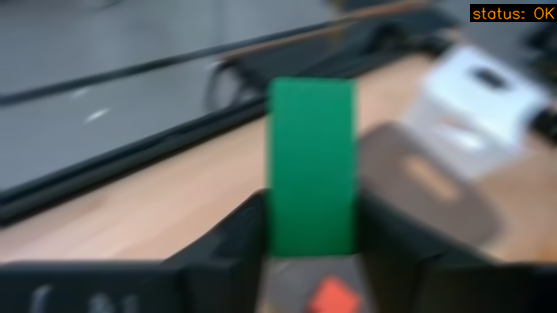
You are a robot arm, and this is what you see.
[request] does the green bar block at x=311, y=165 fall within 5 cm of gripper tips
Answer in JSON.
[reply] {"answer": true}
